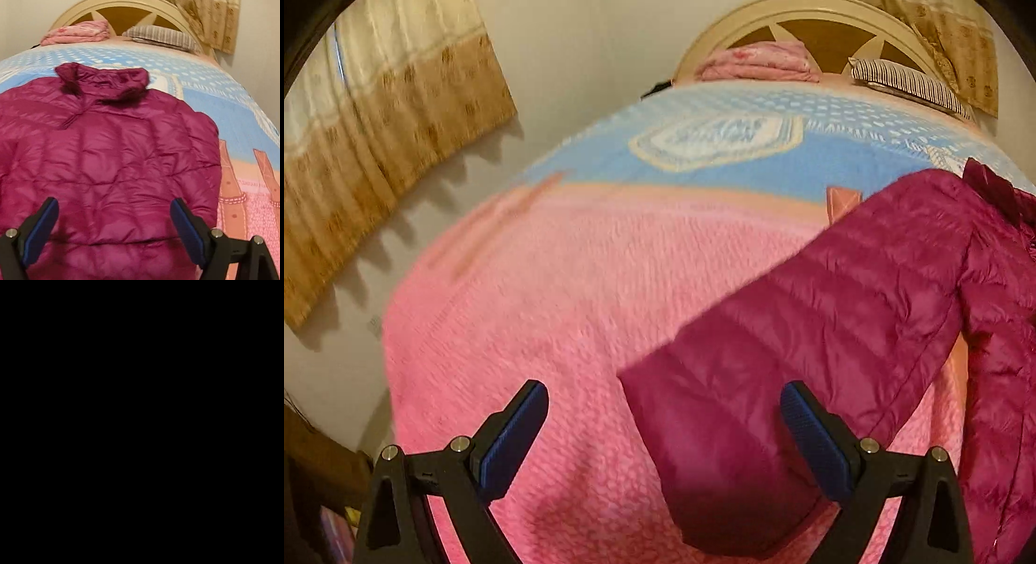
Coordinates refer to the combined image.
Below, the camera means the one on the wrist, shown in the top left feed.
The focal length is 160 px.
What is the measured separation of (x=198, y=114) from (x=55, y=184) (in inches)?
8.67

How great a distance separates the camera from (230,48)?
1319 mm

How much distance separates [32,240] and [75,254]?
0.064 meters

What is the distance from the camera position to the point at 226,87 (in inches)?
23.38

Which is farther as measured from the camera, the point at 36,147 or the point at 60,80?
the point at 60,80

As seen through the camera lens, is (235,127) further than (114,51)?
No

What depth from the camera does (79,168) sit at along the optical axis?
0.168 meters

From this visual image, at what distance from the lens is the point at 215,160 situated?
0.197m

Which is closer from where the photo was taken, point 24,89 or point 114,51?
point 24,89

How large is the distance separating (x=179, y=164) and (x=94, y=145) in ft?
0.342

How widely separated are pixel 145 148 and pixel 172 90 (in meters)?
0.280

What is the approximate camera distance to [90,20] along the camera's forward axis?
4.401 ft

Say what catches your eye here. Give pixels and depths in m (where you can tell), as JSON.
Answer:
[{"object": "jacket", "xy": [91, 155], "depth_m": 0.183}, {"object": "headboard", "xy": [117, 1]}, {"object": "folded pink quilt", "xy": [77, 34], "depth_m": 1.078}, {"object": "striped pillow", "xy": [160, 36], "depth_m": 1.153}]

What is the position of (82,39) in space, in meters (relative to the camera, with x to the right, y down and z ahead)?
(-0.417, -0.826, 1.079)

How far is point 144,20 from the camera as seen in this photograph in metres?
1.311

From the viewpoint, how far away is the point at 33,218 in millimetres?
69

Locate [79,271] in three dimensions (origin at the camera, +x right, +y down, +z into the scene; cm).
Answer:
(-4.4, 10.3, 9.1)

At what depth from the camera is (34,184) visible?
141mm
